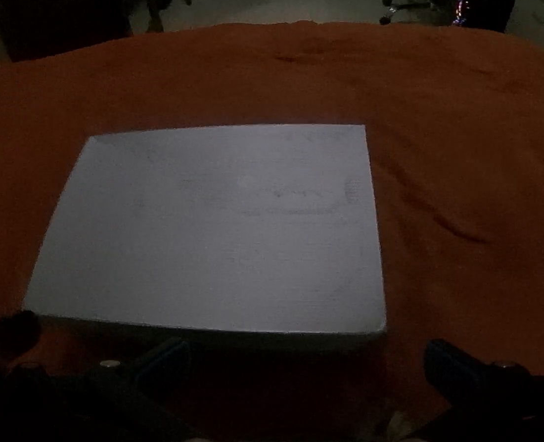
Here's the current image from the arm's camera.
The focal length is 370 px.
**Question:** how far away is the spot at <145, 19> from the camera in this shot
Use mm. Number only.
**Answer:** 1776

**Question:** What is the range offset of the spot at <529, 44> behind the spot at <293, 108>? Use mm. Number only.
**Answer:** 151

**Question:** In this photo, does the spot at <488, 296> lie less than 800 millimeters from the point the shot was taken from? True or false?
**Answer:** true

